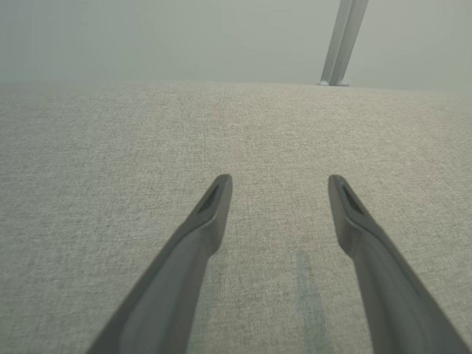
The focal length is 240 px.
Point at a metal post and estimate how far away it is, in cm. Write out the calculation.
Pixel: (344, 42)
Edge pixels: (330, 38), (354, 45)
Size in pixels = √((354 - 330)² + (45 - 38)²) = 25 px
Actual size ≈ 5.9 cm
Distance from the camera = focal length × actual size / size in pixels = 240 × 5.9 / 25 = 56.6 cm
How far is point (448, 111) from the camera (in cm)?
30.6
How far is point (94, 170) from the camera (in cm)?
16.3
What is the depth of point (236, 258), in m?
0.13
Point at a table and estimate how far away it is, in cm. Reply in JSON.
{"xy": [105, 123], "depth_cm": 20.2}
